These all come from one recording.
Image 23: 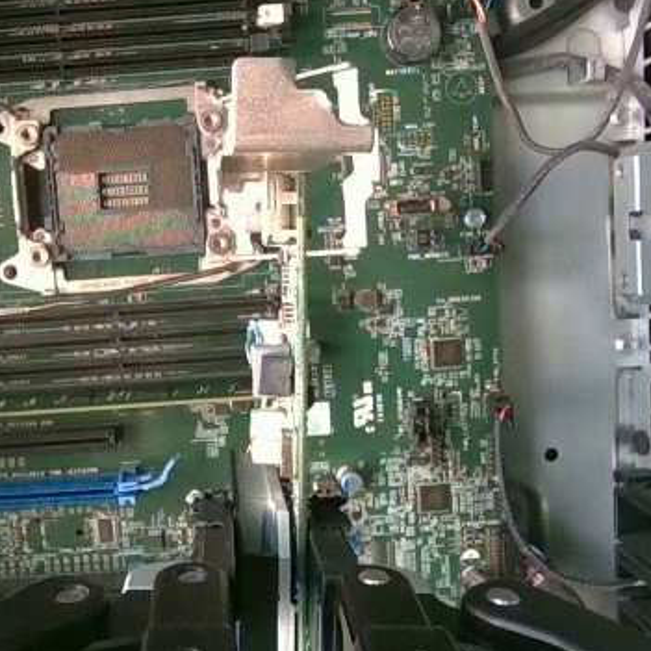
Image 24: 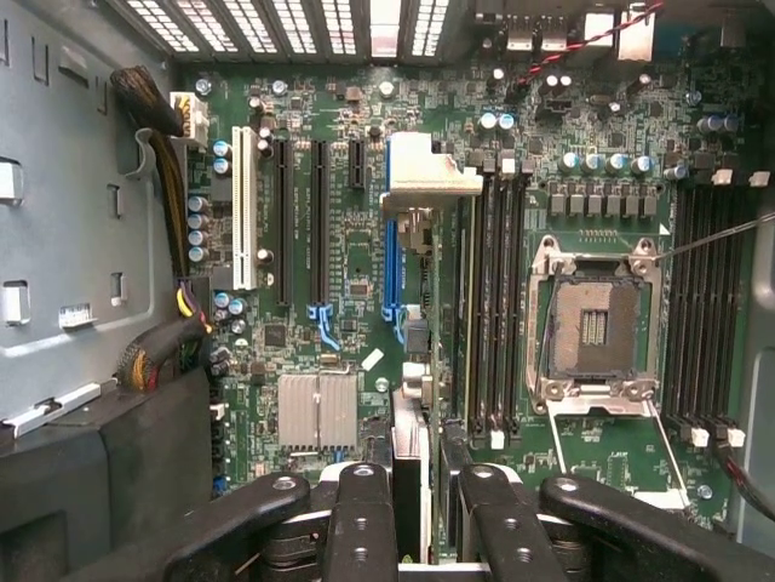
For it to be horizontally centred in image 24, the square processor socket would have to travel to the left.
